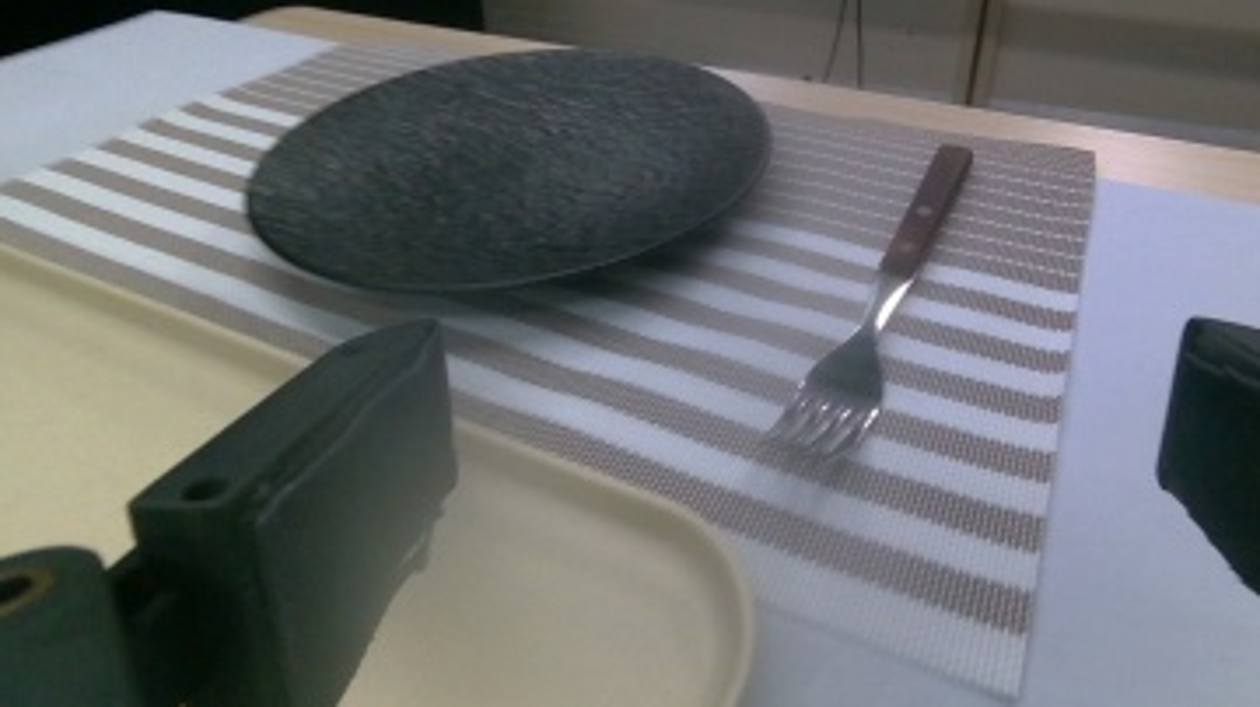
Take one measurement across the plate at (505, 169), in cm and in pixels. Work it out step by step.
True size ≈ 19.8 cm
Edges: (249, 213), (763, 127)
Apparent size = √((763 − 249)² + (213 − 127)²) = 521 px
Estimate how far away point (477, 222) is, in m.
0.292
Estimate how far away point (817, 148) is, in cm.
34.8
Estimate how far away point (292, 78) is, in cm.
43.5
